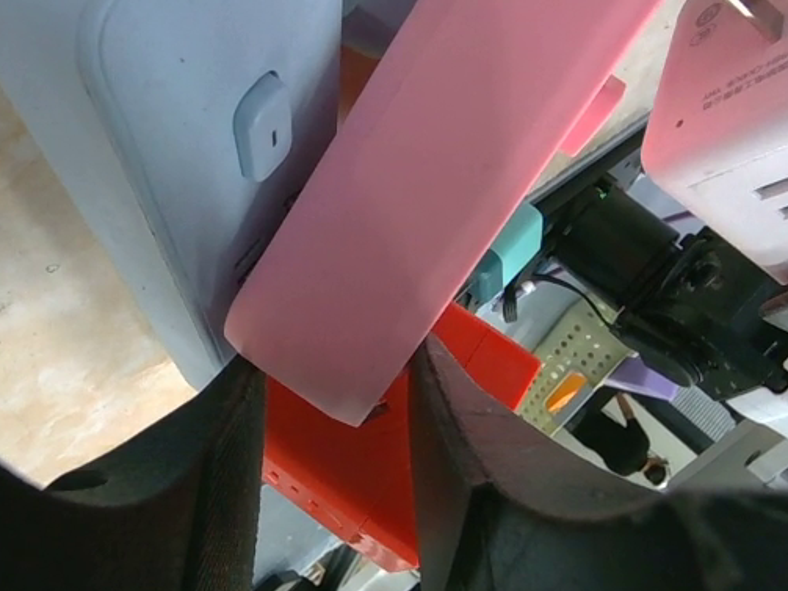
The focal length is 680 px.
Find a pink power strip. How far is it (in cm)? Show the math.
Location: (478, 119)
Edge pixels: (389, 47), (549, 160)
Size in pixels = sqrt((549 - 389)^2 + (160 - 47)^2) = 196 px
Physical size ≈ 2.9 cm
Distance from the camera = focal length * physical size / size in pixels = 680 * 2.9 / 196 = 10.1 cm
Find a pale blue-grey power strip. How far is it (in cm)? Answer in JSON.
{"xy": [133, 72], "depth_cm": 7.4}
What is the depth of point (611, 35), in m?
0.094
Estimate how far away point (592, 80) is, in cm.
9.6
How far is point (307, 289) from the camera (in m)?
0.112
